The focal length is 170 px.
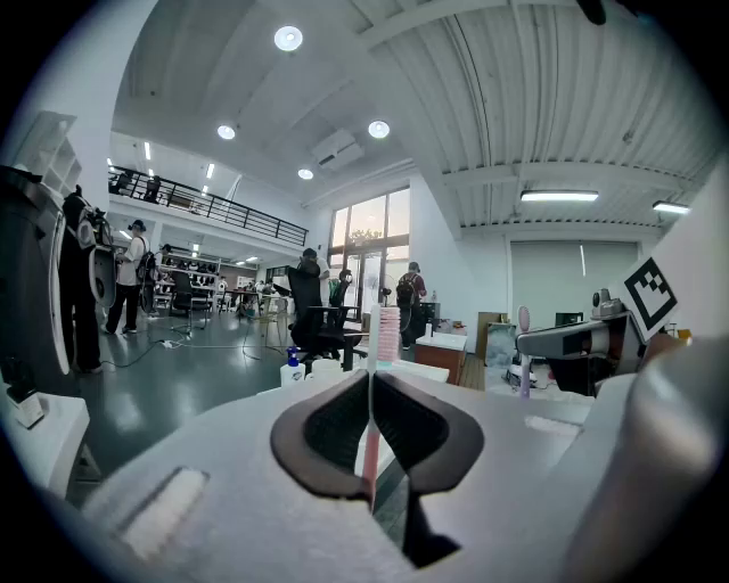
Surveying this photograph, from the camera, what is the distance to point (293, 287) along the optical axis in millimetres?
1357

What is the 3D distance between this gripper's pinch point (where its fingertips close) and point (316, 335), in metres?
1.214

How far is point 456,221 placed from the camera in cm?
284.6

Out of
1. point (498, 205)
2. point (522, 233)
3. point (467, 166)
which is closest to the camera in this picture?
point (467, 166)

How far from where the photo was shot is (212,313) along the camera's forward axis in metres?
3.705

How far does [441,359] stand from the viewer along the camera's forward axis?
1300mm

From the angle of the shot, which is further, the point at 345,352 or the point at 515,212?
the point at 515,212

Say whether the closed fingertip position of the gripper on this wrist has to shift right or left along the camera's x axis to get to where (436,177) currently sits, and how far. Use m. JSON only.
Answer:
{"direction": "right", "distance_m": 0.850}

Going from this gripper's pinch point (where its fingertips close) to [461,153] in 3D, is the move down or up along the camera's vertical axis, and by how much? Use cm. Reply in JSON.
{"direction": "up", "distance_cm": 167.6}

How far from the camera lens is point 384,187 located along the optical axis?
5.042m

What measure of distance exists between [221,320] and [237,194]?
422.5 centimetres

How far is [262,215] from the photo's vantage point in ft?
17.137

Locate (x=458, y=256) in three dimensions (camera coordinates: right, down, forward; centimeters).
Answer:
(207.3, -69.5, 360.1)

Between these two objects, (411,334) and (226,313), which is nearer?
(411,334)

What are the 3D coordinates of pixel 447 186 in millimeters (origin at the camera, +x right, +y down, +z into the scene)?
(1080, -1366, 2003)

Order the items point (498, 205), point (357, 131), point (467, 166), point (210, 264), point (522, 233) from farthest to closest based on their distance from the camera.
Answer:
point (210, 264) > point (357, 131) > point (522, 233) > point (498, 205) > point (467, 166)

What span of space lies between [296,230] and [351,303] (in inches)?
141.96

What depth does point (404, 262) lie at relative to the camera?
466.1cm

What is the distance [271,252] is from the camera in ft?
18.372

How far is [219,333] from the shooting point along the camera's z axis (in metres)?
2.319

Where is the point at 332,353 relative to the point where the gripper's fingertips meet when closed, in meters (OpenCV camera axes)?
(-0.311, 0.526, 1.324)

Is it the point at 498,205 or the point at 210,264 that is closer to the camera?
the point at 498,205

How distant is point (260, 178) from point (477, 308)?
24.332 ft

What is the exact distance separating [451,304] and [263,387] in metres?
3.666

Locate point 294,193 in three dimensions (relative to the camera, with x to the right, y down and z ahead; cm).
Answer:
(-274.4, -359.4, 578.9)

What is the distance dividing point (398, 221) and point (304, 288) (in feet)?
13.674

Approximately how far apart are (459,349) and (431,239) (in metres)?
3.299
